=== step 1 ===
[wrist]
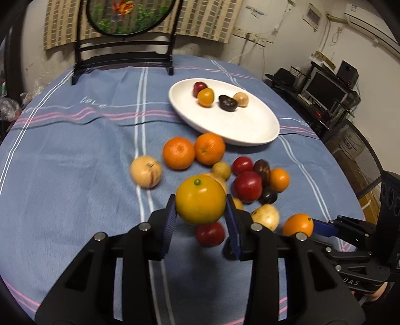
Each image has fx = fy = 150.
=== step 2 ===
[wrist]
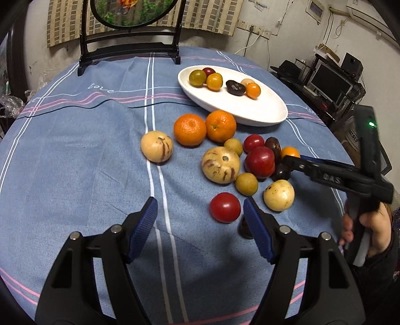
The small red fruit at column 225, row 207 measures 3.1 centimeters across.
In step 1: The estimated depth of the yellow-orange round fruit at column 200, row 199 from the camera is 9.6 centimeters.
